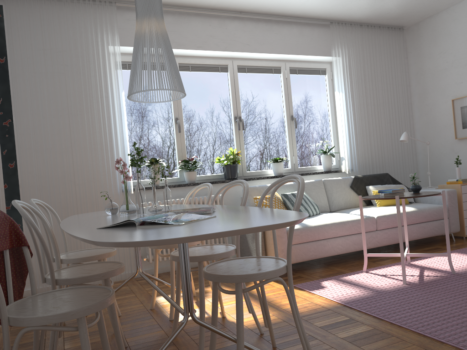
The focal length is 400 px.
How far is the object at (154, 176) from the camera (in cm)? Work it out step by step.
Endpoints: (154, 157), (151, 211)
Actual size ≈ 30.5 cm
Size in the image = √((154 − 151)² + (211 − 157)²) = 54 px
Depth = focal length × actual size ÷ size in the image = 400 × 30.5 ÷ 54 = 225.9 cm
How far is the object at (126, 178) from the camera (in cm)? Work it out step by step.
Endpoints: (121, 157), (126, 213)
Actual size ≈ 34.0 cm
Size in the image = √((126 − 121)² + (213 − 157)²) = 56 px
Depth = focal length × actual size ÷ size in the image = 400 × 34.0 ÷ 56 = 242.9 cm
